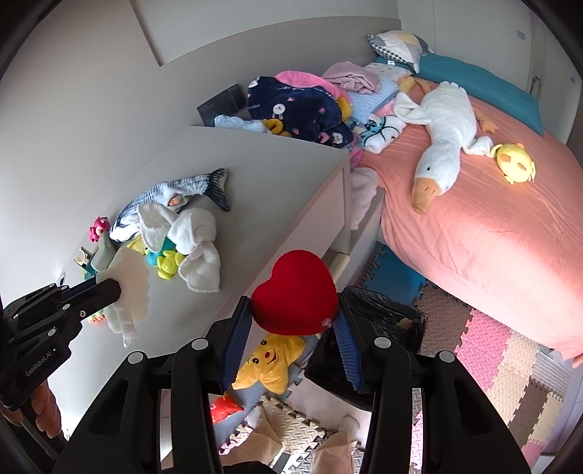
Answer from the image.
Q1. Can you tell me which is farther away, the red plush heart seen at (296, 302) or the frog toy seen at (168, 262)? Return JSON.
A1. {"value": "frog toy"}

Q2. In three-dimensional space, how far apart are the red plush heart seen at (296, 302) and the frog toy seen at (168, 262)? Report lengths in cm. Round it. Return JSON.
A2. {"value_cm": 23}

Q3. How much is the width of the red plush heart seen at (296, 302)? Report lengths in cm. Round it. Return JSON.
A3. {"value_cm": 4}

